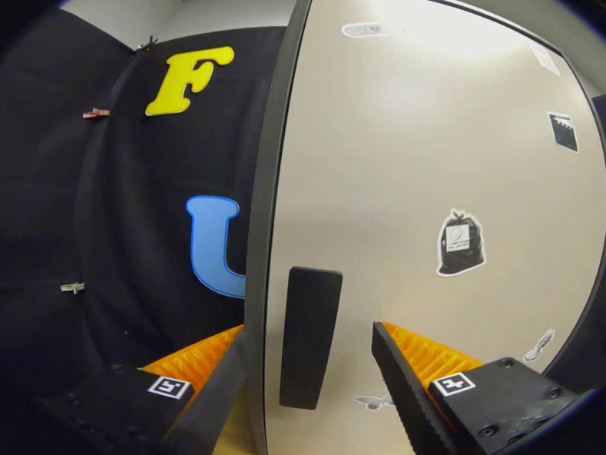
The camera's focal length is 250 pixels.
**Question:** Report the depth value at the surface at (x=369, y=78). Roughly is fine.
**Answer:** 0.15 m

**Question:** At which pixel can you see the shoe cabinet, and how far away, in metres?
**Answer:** (x=432, y=164), 0.15 m

